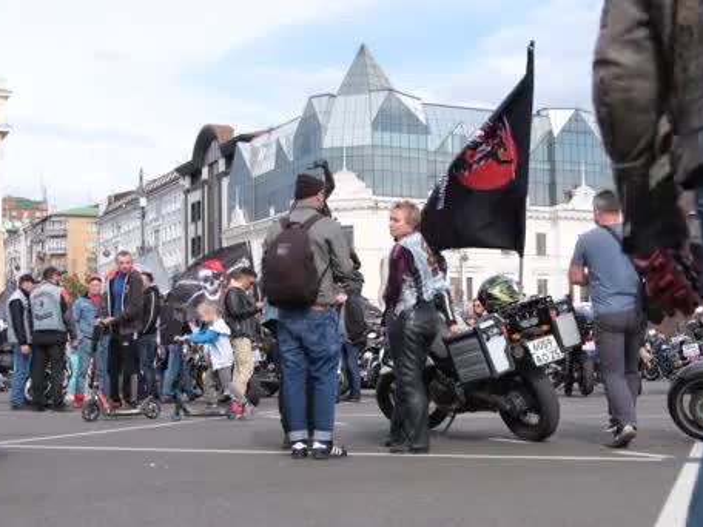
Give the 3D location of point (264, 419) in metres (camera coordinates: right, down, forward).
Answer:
(-0.87, 1.56, 11.40)

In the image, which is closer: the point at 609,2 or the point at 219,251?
the point at 609,2

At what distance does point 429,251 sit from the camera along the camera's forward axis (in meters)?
8.02

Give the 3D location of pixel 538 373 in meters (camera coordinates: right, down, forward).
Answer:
(1.37, 0.81, 8.37)

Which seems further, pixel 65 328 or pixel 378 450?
pixel 65 328

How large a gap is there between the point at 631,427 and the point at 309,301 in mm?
2304

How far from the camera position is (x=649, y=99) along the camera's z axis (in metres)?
2.66

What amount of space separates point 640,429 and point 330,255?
10.6ft

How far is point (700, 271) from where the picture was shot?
9.21 ft

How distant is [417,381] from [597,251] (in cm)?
161

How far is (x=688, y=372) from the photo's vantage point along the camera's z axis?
27.3ft

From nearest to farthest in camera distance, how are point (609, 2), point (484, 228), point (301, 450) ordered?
point (609, 2)
point (301, 450)
point (484, 228)

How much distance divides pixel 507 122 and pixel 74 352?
8837 mm

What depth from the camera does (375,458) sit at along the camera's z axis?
723 centimetres

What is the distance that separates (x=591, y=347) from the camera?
16589 millimetres

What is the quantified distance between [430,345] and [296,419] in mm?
1226

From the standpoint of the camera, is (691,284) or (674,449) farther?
(674,449)

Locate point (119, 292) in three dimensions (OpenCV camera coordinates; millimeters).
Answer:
(-2654, 326, 13066)

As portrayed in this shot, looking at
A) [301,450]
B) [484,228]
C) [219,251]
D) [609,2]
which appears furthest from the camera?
[219,251]

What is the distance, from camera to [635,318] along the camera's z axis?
7986mm

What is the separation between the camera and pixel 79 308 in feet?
52.1

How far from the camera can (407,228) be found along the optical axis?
8.03 meters

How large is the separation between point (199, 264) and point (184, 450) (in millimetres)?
10700
